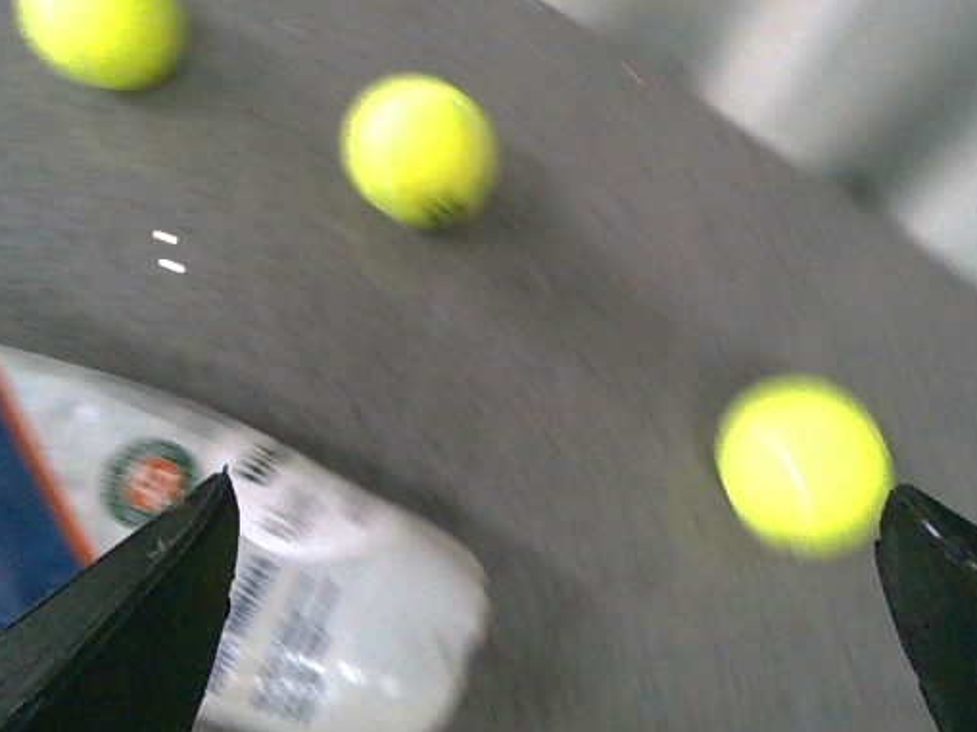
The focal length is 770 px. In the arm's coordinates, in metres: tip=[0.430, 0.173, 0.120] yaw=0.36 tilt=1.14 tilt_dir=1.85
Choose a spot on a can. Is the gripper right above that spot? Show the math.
Can: pixel (340, 600)
Where the gripper would land: (407, 696)
Error right in the image ≈ -0.023 m
Error up in the image ≈ 0.026 m
Image right, in the arm's axes = (cos(yaw), sin(yaw)) = (cos(0.36), sin(0.36)) = (0.936, 0.352)
Image up, in the arm's axes = (-sin(yaw), cos(yaw)) = (-0.352, 0.936)
Move = error right × image right + error up × image up = -0.023 × (0.936, 0.352) + 0.026 × (-0.352, 0.936) = (-0.031, 0.016) m
Target = tip + move = (0.430, 0.173) + (-0.031, 0.016) = (0.399, 0.189) m
Distance to move = √((-0.031)² + 0.016²) = 0.035 m
Lined up (within 0.02 m)? 0.035 ≥ 0.02, so no
